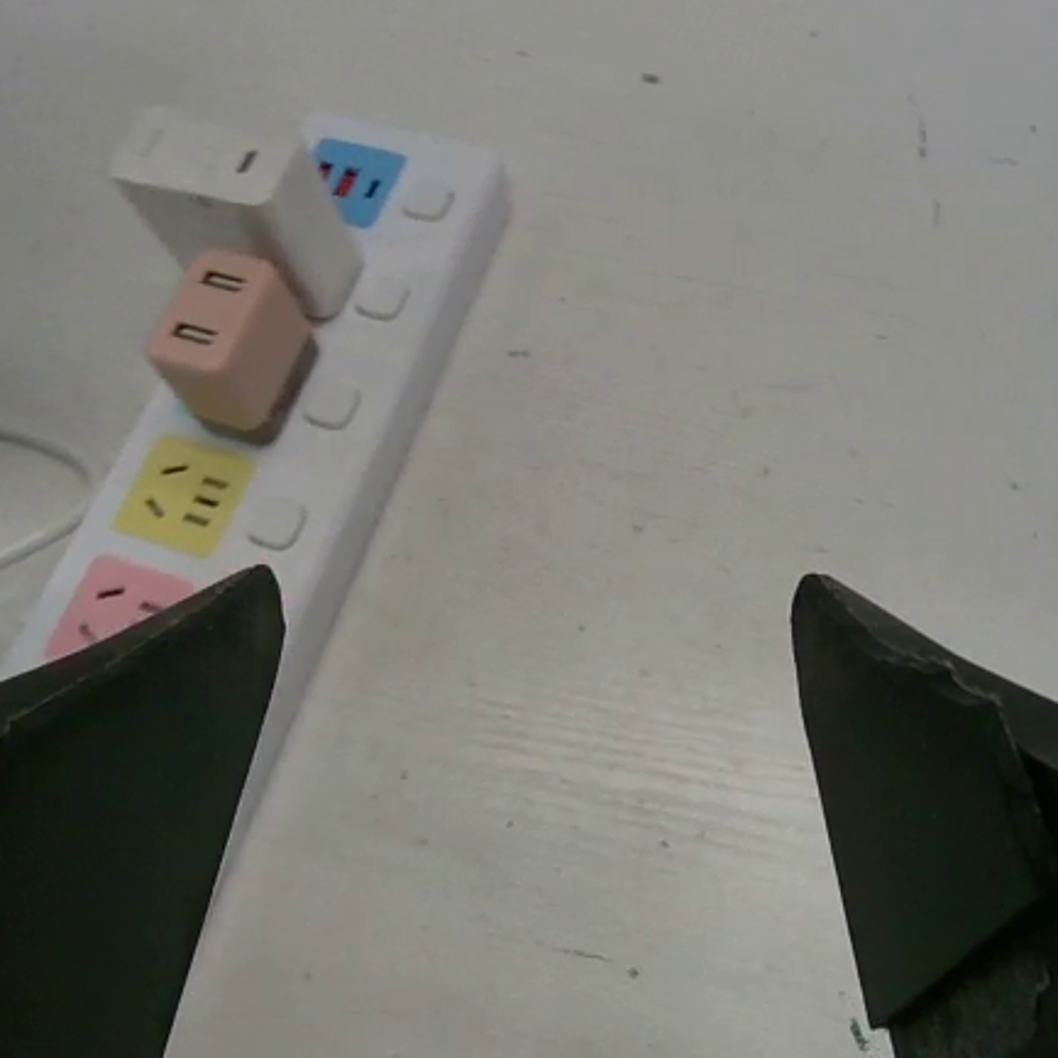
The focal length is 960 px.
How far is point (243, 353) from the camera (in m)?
0.265
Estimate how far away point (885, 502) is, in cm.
31.6
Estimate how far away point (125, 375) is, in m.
0.344
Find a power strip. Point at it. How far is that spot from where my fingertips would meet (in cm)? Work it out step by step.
Where the fingertips would meet: at (534, 597), depth ≈ 14.9 cm
Power strip: at (196, 507), depth ≈ 29.0 cm
Forward = object depth - fingertip depth = 29.0 - 14.9 = 14.1 cm
Right of the fingertips ≈ -10.9 cm
Down from the fingertips ≈ -1.2 cm
Total distance = sqrt(forward^2 + right^2 + down^2) = sqrt(14.1^2 + (-10.9)^2 + (-1.2)^2) = 17.9 cm
